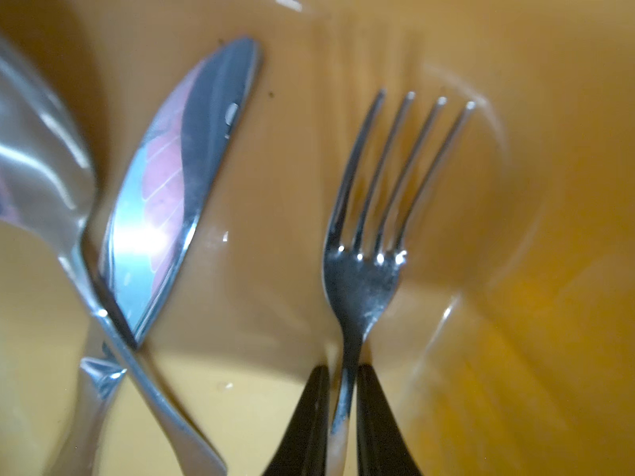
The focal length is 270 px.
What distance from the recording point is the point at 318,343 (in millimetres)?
86

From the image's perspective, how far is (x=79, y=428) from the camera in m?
0.104

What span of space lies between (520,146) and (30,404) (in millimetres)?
164

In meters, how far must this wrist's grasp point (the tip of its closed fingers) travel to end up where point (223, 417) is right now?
0.047

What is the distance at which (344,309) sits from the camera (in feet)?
0.262

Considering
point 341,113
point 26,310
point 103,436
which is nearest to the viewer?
point 341,113

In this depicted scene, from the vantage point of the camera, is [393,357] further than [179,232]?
Yes

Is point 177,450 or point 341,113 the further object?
point 177,450

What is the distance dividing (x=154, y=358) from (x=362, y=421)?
66 mm

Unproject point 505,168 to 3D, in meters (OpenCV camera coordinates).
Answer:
(0.045, -0.015, 0.059)

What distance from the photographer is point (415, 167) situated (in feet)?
0.201

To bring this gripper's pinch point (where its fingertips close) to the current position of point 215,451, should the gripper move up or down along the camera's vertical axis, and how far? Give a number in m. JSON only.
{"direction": "down", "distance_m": 0.033}

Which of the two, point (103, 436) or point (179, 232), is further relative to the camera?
point (103, 436)

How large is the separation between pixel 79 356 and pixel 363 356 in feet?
0.282

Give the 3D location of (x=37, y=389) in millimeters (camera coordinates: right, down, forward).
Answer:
(-89, 45, 95)

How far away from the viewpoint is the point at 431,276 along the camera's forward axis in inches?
2.94

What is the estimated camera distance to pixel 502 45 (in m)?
0.048

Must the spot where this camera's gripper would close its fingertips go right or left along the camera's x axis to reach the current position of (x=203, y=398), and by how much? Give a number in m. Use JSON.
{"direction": "left", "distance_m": 0.048}

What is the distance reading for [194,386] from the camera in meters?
0.097

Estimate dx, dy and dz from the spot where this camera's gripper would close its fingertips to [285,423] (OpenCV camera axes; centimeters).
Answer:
(-2.0, 2.1, 1.4)

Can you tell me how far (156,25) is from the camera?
1.91 inches

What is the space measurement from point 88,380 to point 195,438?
42mm

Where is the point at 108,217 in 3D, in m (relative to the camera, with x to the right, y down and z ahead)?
(-0.048, -0.004, 0.066)

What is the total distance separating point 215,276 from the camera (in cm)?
7.3

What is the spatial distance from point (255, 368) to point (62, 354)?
55mm

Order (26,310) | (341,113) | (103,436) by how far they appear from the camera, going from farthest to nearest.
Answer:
(103,436), (26,310), (341,113)

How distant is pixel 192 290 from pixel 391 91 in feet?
0.221
